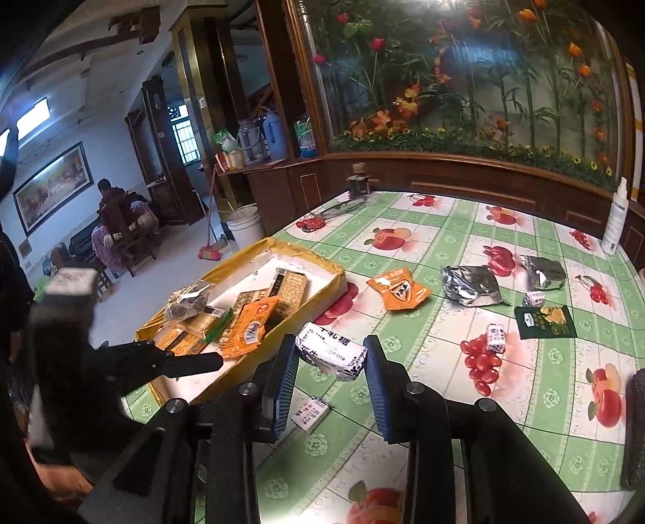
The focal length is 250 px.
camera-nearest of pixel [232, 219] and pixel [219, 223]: Pixel [232, 219].
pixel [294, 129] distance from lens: 55 inches.
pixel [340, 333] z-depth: 12 inches.
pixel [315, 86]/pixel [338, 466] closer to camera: Pixel [338, 466].
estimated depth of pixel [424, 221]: 19 inches.
